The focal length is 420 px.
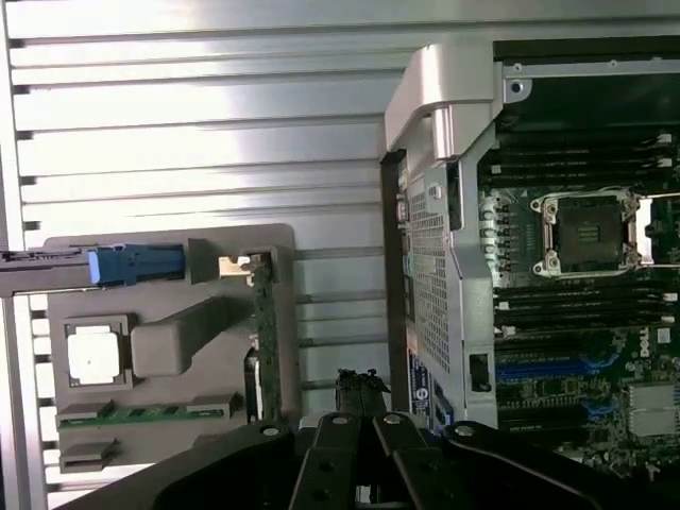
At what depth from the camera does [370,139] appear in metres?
0.376

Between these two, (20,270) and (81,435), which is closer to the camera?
(20,270)

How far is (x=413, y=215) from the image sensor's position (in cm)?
31.4

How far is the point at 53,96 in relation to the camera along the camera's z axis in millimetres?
366

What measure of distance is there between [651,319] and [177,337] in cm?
39.3

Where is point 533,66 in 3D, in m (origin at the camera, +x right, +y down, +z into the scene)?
(0.099, -0.098, 0.210)

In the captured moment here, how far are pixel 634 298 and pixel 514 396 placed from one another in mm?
138

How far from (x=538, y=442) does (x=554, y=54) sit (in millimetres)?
318

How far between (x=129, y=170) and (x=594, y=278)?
42.4cm

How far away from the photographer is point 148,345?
9.09 inches

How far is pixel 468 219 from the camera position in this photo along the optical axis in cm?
22.7

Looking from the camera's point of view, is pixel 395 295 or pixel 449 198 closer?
pixel 449 198

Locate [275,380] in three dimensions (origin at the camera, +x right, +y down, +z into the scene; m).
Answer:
(-0.050, 0.095, 0.329)

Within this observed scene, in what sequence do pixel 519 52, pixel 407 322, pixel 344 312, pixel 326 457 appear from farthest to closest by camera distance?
pixel 344 312, pixel 407 322, pixel 519 52, pixel 326 457

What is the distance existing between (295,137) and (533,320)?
265 mm

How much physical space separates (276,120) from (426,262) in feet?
0.634

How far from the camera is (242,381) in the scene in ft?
1.232

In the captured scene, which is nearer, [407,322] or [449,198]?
[449,198]

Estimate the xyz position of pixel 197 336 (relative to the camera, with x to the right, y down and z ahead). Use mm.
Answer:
(-91, 49, 268)

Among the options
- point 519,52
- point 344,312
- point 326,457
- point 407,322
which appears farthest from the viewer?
point 344,312

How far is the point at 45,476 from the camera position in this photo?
377 millimetres

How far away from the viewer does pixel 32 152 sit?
36.7cm

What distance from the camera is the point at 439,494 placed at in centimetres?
7.4
